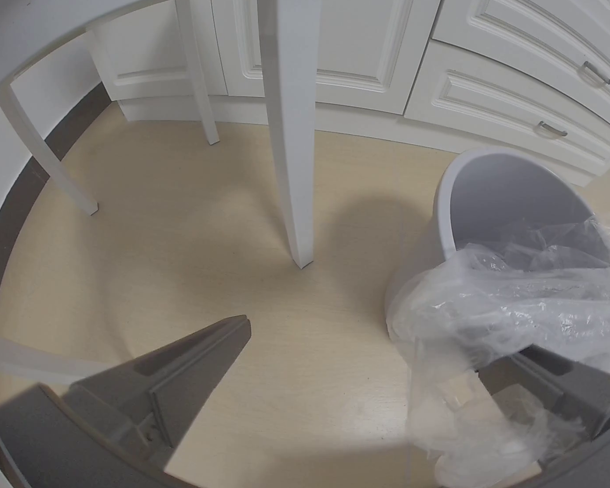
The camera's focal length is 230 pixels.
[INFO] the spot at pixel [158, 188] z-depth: 45 cm.
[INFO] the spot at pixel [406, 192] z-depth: 43 cm.
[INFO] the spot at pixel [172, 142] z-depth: 51 cm.
